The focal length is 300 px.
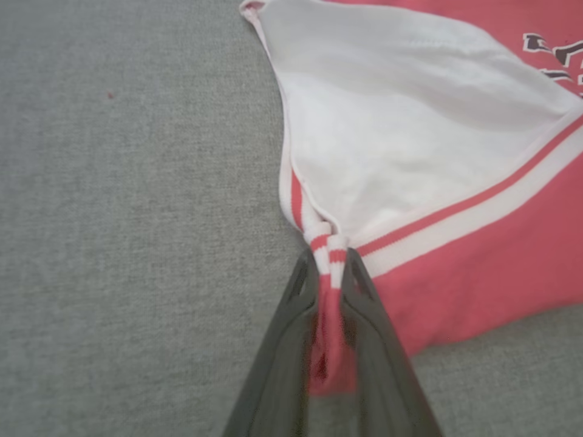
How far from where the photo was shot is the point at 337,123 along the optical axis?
12.2cm

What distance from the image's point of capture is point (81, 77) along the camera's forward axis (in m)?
0.14

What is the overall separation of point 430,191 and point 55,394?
0.445ft

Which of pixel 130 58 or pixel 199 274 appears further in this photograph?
pixel 130 58

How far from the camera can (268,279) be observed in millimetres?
100

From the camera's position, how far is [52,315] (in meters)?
0.10

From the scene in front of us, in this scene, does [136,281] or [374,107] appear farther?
[374,107]

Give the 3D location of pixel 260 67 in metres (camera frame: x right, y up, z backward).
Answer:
(-0.014, 0.071, -0.145)

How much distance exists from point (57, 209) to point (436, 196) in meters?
0.14

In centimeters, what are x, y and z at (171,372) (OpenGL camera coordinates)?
(-3.5, -4.5, -8.9)

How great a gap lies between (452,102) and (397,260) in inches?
2.98

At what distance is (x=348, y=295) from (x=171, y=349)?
56 millimetres

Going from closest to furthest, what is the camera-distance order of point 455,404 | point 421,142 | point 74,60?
point 455,404, point 421,142, point 74,60

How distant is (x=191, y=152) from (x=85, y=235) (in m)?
0.05

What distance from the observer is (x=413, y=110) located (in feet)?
0.40

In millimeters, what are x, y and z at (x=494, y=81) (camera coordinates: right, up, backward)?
(85, 59, -117)

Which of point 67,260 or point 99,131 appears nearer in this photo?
point 67,260

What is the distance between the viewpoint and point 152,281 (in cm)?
10.0

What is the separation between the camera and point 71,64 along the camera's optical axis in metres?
0.14

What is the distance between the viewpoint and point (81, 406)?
85mm

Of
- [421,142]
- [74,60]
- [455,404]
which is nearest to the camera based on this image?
[455,404]

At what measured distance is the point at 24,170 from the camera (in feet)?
0.38
